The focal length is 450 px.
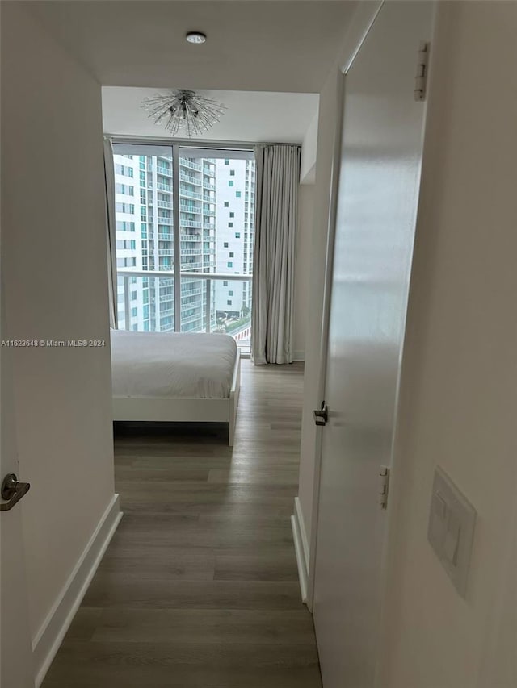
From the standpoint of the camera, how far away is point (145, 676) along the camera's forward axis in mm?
1657

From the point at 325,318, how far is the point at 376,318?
70 cm

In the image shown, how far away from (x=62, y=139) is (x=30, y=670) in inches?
69.5

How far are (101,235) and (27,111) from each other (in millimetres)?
793

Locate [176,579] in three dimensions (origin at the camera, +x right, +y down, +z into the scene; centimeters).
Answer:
(-39, 111, 214)

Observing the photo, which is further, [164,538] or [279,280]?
[279,280]

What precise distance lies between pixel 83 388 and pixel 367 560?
1.46 metres

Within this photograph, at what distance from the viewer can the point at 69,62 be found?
5.92 feet

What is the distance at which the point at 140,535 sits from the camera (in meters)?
2.47

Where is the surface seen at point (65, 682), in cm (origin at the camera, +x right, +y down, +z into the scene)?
(-69, 121, 162)

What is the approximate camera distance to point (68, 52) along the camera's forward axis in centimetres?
178

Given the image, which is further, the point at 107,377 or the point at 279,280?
the point at 279,280

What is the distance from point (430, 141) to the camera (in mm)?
762

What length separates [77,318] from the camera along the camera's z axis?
76.2 inches

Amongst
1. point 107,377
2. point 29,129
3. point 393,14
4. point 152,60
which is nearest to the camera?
point 393,14

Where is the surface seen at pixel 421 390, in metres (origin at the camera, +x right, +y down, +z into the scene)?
(0.29, 0.08, 0.80)

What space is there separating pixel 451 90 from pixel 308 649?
1.94m

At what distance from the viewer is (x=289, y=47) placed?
1674mm

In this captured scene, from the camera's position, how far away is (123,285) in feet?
19.7

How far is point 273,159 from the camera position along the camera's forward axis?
18.3 ft

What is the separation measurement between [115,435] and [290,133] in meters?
3.68

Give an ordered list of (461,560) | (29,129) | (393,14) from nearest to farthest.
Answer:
(461,560)
(393,14)
(29,129)
